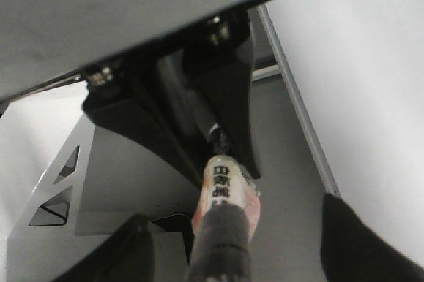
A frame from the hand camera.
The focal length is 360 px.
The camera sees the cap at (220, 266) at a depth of 9.2 cm.
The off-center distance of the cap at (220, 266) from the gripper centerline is 0.6 cm to the left.
